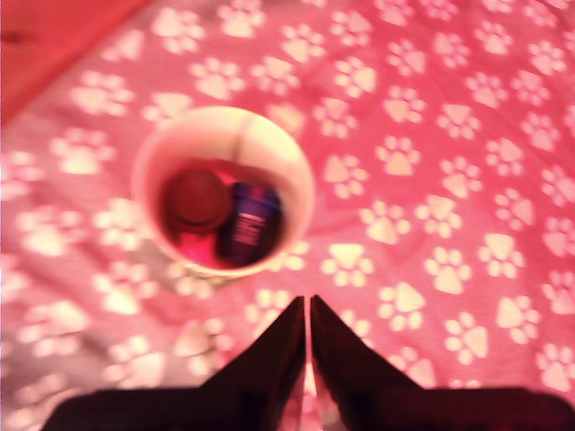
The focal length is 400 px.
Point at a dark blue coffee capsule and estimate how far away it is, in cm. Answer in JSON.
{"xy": [248, 235], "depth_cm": 22.8}
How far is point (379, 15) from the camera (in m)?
0.33
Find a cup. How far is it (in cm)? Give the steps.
Position in the image: (208, 136)
Opposite edges: (155, 240), (294, 141)
Size in pixels = sqrt((294 - 155)^2 + (240 - 141)^2) = 171 px
Physical size ≈ 8.1 cm
Depth = focal length * physical size / size in pixels = 400 * 8.1 / 171 = 18.9 cm
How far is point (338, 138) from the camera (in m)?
0.29
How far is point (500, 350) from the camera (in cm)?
27.6
